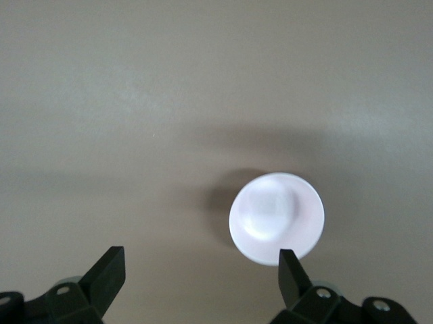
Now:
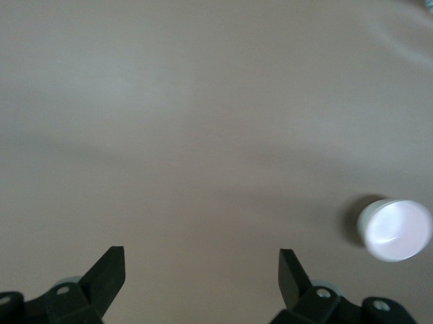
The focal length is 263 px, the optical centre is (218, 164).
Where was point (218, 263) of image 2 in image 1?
out of view
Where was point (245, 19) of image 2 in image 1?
[392, 16]
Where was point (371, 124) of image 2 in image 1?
out of view
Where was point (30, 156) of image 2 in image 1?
[101, 247]
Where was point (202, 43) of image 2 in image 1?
[333, 59]
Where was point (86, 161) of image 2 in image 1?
[181, 243]
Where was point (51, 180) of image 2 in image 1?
[134, 275]
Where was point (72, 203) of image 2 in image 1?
[166, 301]
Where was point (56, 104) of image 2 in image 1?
[132, 171]
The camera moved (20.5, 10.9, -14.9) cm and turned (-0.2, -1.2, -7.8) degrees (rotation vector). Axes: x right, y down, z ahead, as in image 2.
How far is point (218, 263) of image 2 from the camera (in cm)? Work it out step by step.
Same point in image 1: out of view, so can't triangulate
Estimated depth ≈ 55.2 cm
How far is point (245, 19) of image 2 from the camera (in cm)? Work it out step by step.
Same point in image 1: (392, 16)
Lens distortion: small
Corrected for the turn = (392, 16) rotated by (0.2, 1.2, 7.8) degrees = (419, 38)
Parallax in x = 419 - 245 = 174 px
Pixels from centre = 419 - 218 = 201 px
Depth = (focal length × move right - pixels from centre × move ahead) / parallax = (263 × 20.5 - 201 × (-14.9)) / 174 = (5391.5 - (-2994.9)) / 174 = 8386.4 / 174 = 48.2 cm
